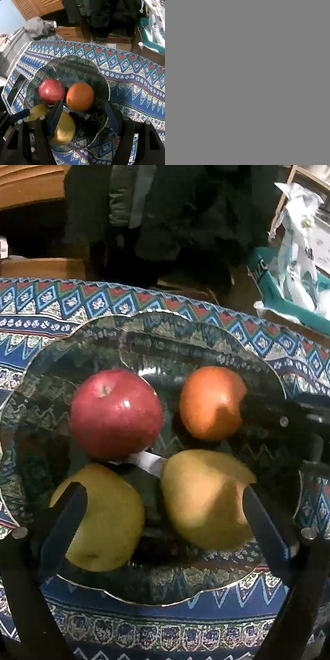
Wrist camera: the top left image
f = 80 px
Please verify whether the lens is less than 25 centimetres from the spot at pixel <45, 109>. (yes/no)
yes
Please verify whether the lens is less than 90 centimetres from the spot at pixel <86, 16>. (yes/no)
yes
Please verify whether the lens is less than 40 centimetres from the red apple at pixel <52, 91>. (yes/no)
yes
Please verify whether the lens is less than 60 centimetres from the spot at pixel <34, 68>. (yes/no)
yes
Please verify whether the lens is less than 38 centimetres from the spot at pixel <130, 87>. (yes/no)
yes
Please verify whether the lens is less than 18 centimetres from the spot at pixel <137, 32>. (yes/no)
no
